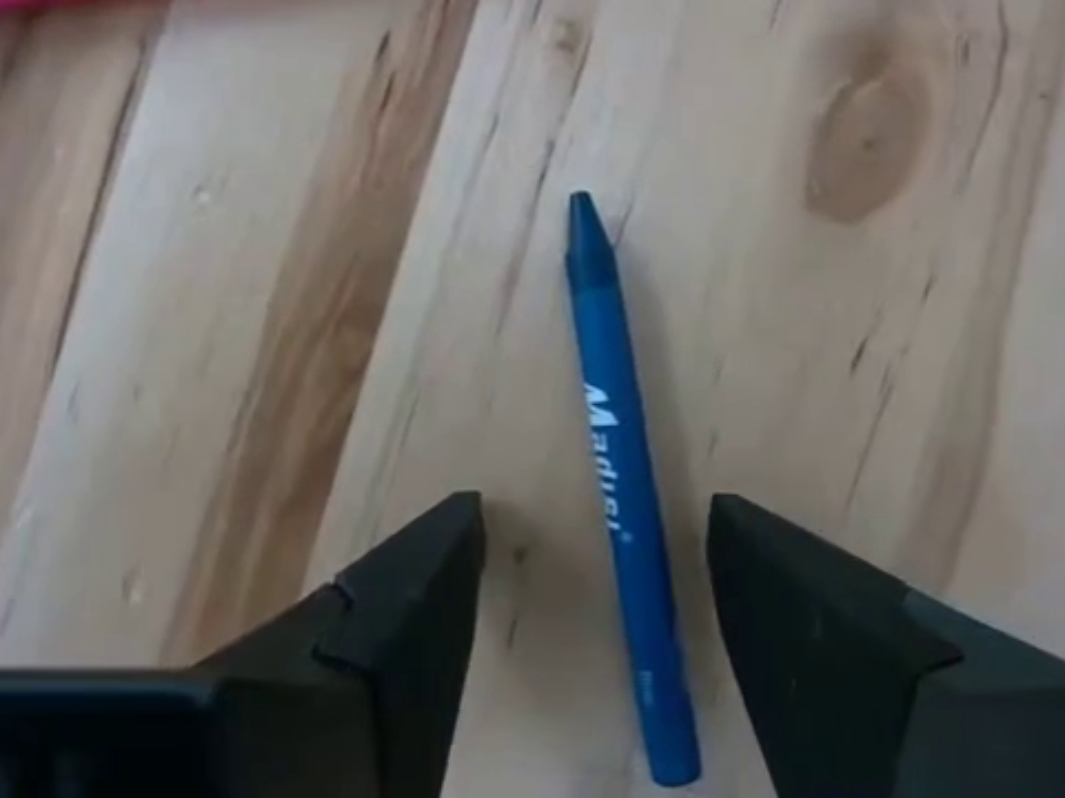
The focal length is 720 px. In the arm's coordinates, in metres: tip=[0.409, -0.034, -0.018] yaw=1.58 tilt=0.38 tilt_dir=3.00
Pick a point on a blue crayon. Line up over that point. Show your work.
Blue crayon: pixel (626, 499)
Where the gripper would land: (605, 530)
Error right in the picture ≈ 0.001 m
Error up in the picture ≈ 0.006 m
Picture right, in the arm's axes = (cos(yaw), sin(yaw)) = (cos(1.58), sin(1.58)) = (-0.009, 1.000)
Picture up, in the arm's axes = (-sin(yaw), cos(yaw)) = (-1.000, -0.009)
Move = error right × picture right + error up × picture up = 0.001 × (-0.009, 1.000) + 0.006 × (-1.000, -0.009) = (-0.006, 0.001) m
Goal = tip + move = (0.409, -0.034) + (-0.006, 0.001) = (0.403, -0.033) m
Distance to move = √((-0.006)² + 0.001²) = 0.006 m
Lined up before moving (within 0.02 m)? 0.006 < 0.02, so yes
